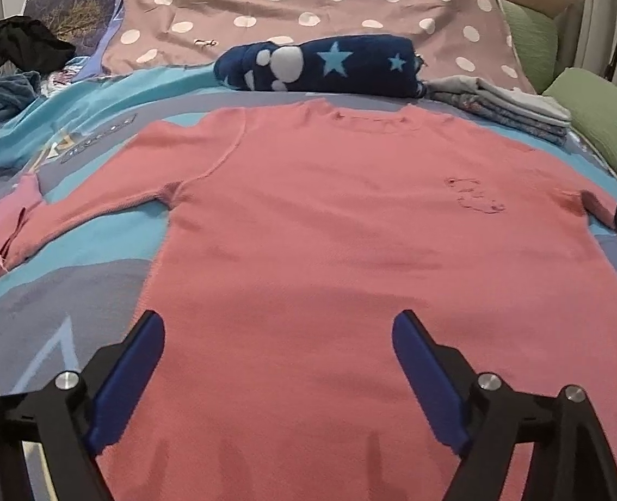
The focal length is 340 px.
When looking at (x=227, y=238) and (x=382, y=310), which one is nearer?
(x=382, y=310)

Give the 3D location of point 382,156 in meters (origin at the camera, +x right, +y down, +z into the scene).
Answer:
(0.073, -0.090, 0.311)

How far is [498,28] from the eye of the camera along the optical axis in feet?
3.00

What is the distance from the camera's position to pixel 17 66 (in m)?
0.62

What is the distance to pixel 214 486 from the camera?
0.11 meters

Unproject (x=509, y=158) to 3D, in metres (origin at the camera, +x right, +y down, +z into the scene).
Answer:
(0.239, -0.101, 0.331)

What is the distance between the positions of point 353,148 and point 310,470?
0.28 metres

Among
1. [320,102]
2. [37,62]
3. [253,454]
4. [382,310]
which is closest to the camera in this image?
[253,454]

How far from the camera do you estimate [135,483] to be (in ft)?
0.34

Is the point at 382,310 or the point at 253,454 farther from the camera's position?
the point at 382,310

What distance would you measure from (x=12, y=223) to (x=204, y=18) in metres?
0.88

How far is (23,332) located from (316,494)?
8.28 inches

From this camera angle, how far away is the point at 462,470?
50 millimetres

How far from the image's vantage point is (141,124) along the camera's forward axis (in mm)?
404

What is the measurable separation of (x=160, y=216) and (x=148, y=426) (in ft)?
0.53

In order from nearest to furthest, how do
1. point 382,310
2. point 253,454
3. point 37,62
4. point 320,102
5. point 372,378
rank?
point 253,454 < point 372,378 < point 382,310 < point 320,102 < point 37,62

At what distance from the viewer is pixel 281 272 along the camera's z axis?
0.654ft

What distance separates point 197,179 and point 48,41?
1.08 m

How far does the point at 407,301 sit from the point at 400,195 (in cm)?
10.9

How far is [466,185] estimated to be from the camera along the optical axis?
28.6cm

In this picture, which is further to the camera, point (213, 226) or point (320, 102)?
point (320, 102)

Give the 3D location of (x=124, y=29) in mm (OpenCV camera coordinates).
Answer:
(-606, -740, 815)

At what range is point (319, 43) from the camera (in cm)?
45.0
